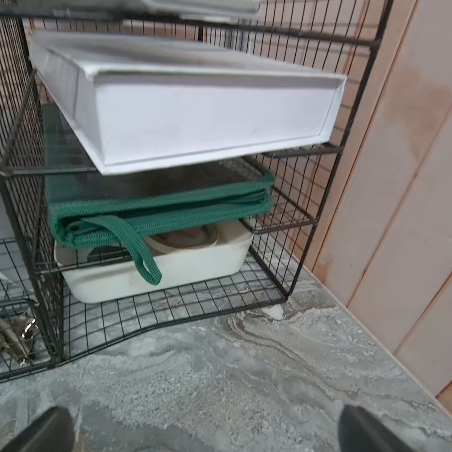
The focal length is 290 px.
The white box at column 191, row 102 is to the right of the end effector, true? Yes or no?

No.

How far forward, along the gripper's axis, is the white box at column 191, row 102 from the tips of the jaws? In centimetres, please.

Around 10.7 cm.

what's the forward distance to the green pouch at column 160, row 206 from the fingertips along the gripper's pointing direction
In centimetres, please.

Around 14.4 cm.

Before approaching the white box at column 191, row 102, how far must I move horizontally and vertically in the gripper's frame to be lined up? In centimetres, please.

1.1 cm to the left / 8.7 cm up.

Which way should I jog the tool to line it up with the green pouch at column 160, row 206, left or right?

Left.

